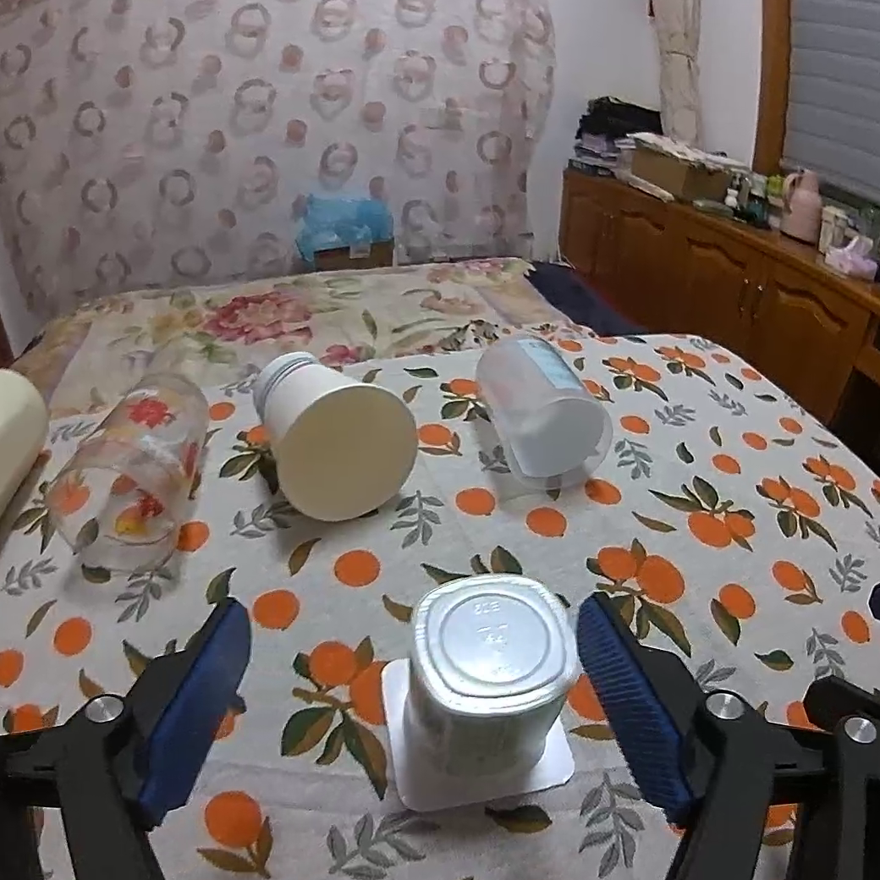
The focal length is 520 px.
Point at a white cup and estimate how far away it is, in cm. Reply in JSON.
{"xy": [340, 433], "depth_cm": 23.0}
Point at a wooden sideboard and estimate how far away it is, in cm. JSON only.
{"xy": [755, 272], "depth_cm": 119.3}
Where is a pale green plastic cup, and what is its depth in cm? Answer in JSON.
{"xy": [488, 679], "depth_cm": 12.6}
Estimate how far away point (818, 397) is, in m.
1.065
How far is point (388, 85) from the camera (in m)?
1.624
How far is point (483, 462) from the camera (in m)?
0.293
